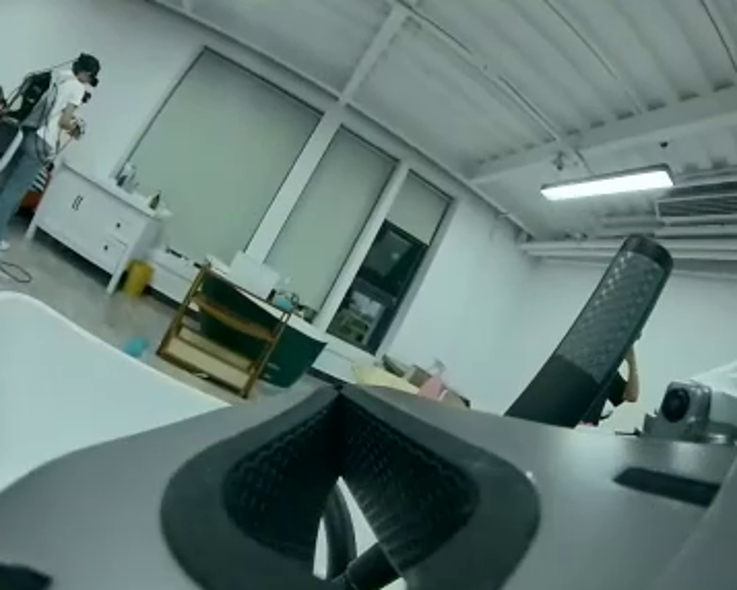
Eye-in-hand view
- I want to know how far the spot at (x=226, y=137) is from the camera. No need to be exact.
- 2.7 meters
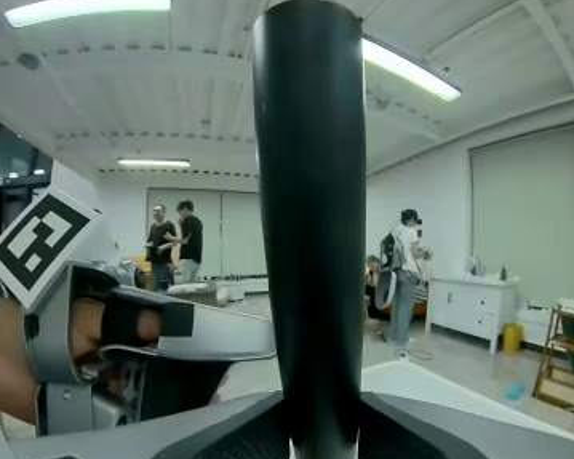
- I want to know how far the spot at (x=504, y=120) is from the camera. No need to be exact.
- 2.2 meters
